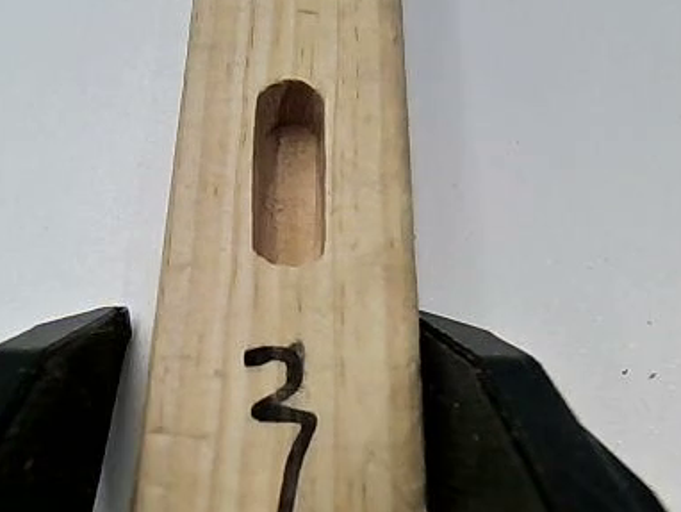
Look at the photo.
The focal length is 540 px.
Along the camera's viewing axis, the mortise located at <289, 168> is 9 cm out.
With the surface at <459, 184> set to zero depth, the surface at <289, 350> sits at -4 cm.
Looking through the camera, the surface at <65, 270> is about 10 cm away.
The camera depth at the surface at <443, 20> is 13 cm.
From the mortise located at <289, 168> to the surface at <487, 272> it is 5 cm.
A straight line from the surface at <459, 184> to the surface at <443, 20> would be 4 cm long.
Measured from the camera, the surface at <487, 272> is 11 cm away.
